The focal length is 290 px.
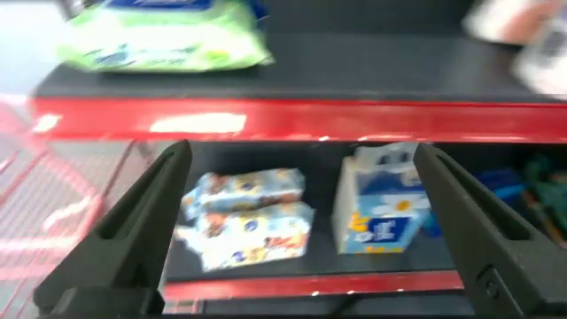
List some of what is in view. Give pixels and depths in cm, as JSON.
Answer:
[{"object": "wipes pack", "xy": [164, 35], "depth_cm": 26.3}, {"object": "cartoon-print pack", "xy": [248, 217], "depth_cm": 55.2}]

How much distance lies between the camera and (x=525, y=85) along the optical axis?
0.301 metres

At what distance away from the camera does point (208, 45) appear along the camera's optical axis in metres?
0.265

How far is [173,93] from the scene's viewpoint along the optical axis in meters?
0.273

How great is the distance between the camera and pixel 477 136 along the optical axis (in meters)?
0.291

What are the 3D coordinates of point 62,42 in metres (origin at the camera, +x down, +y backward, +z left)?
(-0.109, -0.260, 0.199)

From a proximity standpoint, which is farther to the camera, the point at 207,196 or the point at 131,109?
the point at 207,196

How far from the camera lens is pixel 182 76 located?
29.3 cm

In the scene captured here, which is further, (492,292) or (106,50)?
(106,50)

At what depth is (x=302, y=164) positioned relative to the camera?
2.496 ft

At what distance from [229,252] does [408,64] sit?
422mm

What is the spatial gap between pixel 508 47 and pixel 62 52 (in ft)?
1.631

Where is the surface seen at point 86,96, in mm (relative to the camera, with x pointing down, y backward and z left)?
(-63, -268, 183)

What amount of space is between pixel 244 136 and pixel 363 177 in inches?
10.93

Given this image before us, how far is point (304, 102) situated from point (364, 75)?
3.10 inches

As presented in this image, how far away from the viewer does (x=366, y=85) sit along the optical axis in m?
0.289

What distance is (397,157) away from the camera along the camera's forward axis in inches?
19.26
